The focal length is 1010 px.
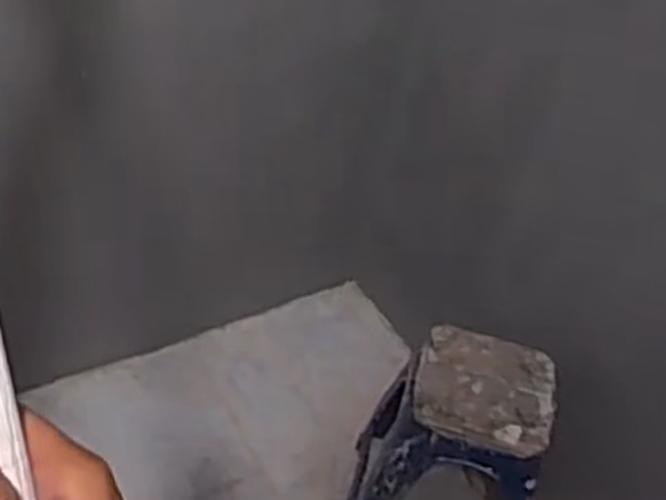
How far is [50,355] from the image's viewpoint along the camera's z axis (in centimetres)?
189.1

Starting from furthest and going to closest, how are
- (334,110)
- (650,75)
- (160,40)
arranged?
(334,110), (160,40), (650,75)

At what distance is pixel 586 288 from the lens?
6.394 ft

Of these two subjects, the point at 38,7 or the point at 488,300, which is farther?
the point at 488,300

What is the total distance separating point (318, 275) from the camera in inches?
87.75

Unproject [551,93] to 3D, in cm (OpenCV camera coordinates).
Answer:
(37.1, -26.7, 175.4)

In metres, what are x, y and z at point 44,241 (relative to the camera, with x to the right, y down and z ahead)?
(-0.517, -0.014, 1.787)

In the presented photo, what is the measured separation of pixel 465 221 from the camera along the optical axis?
2.035m

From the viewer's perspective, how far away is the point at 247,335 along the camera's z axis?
2200mm

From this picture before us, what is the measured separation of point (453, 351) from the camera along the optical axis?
5.592 feet

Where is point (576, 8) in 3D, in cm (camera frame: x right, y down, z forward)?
(38.2, -37.9, 162.2)

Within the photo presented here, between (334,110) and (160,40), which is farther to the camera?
(334,110)

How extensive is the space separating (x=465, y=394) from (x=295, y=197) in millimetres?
667

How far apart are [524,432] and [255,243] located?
0.789 metres

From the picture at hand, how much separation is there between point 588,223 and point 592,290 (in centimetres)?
15.1

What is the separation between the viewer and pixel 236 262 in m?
2.164

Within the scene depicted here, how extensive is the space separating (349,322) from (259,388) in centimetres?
28.4

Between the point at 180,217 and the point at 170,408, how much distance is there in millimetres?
420

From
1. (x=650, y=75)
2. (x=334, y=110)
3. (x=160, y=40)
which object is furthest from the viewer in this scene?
(x=334, y=110)

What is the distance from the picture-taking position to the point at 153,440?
2007mm

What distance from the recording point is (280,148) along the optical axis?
2.077 m

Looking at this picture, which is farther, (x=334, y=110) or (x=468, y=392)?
(x=334, y=110)

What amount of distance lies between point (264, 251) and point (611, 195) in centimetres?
74.7
